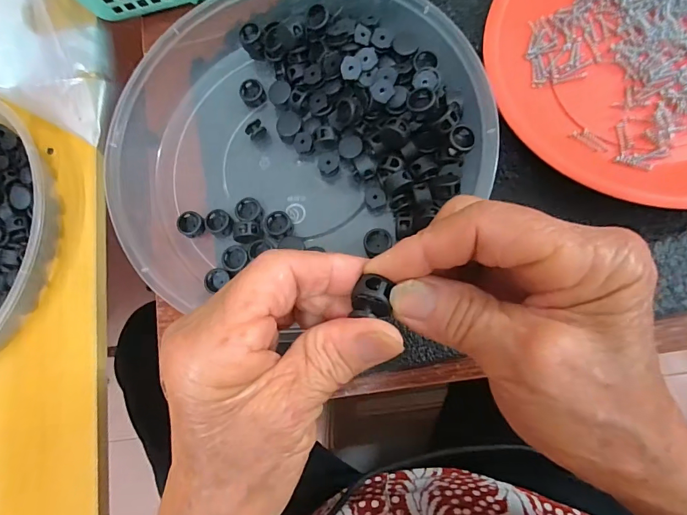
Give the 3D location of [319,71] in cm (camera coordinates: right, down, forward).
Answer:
(-1.7, -12.3, 26.0)

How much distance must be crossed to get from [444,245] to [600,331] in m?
0.05

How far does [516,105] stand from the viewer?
0.24 meters

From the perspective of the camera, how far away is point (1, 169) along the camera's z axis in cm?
28.7

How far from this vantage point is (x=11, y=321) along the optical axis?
269mm

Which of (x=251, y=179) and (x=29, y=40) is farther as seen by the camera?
(x=29, y=40)

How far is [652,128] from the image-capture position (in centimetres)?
24.5

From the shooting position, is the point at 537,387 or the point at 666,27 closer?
the point at 537,387

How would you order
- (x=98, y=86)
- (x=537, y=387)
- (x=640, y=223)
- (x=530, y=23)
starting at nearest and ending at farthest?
(x=537, y=387) → (x=640, y=223) → (x=530, y=23) → (x=98, y=86)

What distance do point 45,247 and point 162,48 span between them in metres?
0.17

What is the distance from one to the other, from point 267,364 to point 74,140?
0.29 metres

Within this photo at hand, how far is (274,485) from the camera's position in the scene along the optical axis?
0.13 meters

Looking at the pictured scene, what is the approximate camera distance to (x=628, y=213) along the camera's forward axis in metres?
0.24

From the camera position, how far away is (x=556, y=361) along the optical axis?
0.399 feet

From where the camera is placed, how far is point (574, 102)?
0.26m

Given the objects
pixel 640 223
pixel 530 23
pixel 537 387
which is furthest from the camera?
pixel 530 23

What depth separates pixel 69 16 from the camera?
1.040ft

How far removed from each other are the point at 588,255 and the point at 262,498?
0.13 m

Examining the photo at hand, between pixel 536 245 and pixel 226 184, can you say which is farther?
pixel 226 184

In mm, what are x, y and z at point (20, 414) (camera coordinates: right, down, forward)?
(-227, 110, 263)

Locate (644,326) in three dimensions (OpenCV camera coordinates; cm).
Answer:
(9.0, 2.1, 12.5)

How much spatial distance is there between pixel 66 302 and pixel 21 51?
224mm

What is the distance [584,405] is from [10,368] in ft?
1.13
